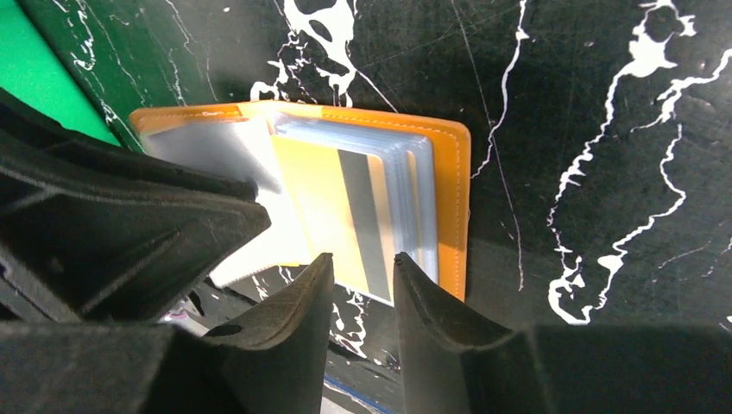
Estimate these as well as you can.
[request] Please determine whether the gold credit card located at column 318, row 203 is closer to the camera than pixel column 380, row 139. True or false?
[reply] false
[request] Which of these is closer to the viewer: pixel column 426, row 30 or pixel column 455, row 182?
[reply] Of pixel column 426, row 30 and pixel column 455, row 182, the lower depth value goes to pixel column 426, row 30.
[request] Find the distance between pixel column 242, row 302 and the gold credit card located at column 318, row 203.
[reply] The direct distance between pixel column 242, row 302 and the gold credit card located at column 318, row 203 works out to 242mm.
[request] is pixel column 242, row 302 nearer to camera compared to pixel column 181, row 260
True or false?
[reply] false
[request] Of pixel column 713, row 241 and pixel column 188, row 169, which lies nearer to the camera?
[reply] Measured from the camera, the closer of pixel column 713, row 241 and pixel column 188, row 169 is pixel column 713, row 241.
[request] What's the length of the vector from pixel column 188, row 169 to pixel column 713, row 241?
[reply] The 3D distance between pixel column 188, row 169 and pixel column 713, row 241 comes to 188mm.
